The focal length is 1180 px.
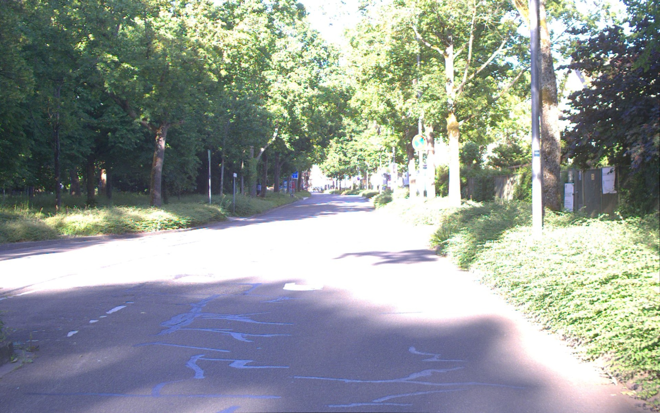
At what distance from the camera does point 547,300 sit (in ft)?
43.9

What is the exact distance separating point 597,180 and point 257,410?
102 feet

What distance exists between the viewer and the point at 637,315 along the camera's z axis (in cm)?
840

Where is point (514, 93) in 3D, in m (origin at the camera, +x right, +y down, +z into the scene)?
(7.05, -4.07, 44.48)

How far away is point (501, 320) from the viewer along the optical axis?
1294cm

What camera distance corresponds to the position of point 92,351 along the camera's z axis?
1053cm

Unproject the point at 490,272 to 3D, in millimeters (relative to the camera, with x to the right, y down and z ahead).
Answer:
(2383, 1016, 17296)

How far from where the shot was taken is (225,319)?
12.9 metres

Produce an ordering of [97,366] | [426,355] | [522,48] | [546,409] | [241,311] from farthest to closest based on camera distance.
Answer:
[522,48] > [241,311] > [426,355] > [97,366] > [546,409]

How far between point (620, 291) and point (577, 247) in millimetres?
3466

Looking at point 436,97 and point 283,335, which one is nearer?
point 283,335

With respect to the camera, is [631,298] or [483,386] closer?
[483,386]

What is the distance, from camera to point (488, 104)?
1575 inches

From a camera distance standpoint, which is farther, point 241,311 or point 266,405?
point 241,311

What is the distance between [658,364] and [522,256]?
7.24 meters

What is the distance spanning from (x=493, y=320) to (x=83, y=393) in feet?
18.8

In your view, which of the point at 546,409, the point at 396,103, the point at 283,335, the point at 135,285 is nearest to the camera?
the point at 546,409

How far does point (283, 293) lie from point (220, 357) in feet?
19.8

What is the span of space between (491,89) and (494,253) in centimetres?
2656

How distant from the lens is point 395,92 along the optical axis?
5651cm

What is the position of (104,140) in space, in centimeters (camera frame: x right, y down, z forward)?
(-1197, -327, 6309)

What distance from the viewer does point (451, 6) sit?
38379 millimetres

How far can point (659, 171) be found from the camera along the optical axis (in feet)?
96.8
